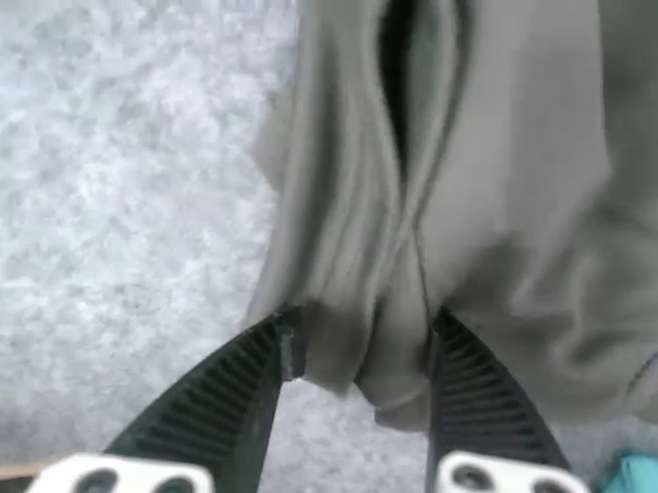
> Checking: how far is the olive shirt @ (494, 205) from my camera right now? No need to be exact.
12 cm.
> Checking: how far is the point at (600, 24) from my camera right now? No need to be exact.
11 cm.
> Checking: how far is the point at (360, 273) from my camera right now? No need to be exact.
13 cm.
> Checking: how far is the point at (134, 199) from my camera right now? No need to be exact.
12 cm.
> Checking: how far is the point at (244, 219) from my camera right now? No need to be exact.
13 cm.
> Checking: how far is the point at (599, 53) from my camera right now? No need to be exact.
11 cm.
